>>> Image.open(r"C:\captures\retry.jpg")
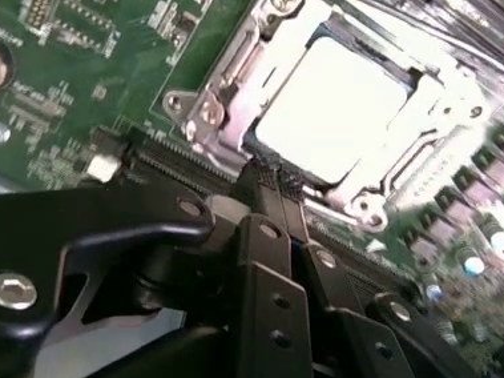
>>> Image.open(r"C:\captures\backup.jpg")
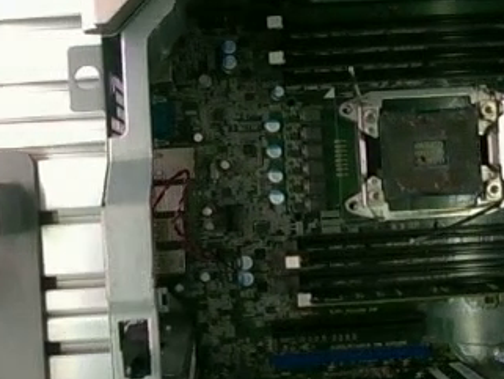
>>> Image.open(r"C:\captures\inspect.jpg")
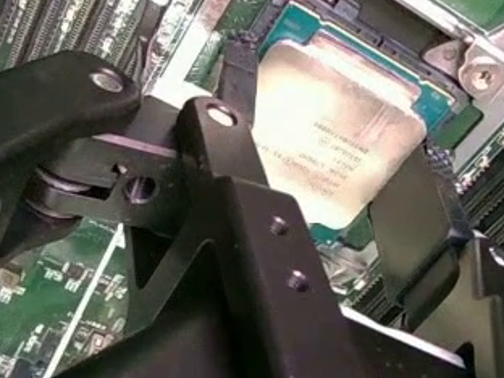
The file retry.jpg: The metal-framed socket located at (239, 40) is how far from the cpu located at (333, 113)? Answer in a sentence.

That's roughly 4.1cm.

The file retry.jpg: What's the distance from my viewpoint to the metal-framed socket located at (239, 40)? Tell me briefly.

Approximately 18.0cm.

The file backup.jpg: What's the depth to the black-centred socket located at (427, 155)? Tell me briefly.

Roughly 36.8cm from the viewpoint.

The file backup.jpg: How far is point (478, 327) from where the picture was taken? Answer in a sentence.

The depth is 37.2cm.

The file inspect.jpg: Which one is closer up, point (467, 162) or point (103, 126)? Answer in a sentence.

Point (103, 126) sits closer.

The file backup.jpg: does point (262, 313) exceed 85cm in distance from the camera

no

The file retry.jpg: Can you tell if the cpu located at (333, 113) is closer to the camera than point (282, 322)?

no

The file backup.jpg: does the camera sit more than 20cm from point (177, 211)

yes

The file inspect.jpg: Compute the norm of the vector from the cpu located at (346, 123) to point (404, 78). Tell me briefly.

Estimated: 1.7cm.

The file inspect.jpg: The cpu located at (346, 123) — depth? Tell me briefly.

Approximately 14.6cm.

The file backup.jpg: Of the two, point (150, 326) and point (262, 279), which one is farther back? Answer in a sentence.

Point (262, 279) is farther.

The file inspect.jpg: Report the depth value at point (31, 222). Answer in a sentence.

It's roughly 10.0cm from the lens.

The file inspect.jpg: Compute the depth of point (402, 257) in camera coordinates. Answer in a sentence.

The camera is 13.7cm from point (402, 257).

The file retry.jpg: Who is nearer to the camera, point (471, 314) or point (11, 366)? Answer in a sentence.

Point (11, 366) sits closer.

